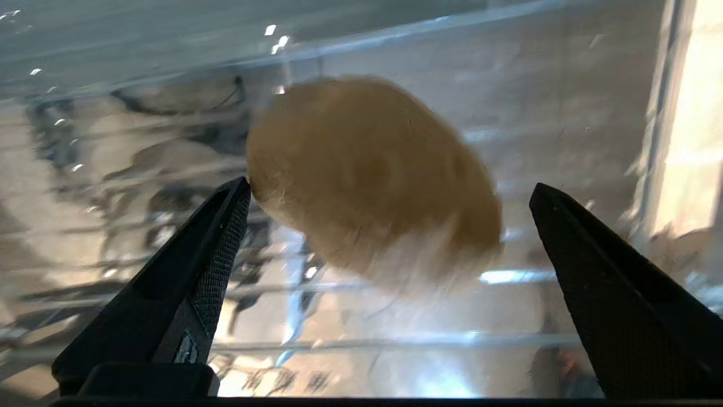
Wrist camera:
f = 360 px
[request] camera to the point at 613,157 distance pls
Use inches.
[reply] 6.7 in.
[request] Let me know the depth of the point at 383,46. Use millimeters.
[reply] 167 mm.
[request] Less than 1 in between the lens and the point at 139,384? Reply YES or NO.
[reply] NO.
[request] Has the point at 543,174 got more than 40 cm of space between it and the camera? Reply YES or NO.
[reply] NO.
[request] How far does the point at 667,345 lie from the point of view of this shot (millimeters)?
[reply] 67 mm.
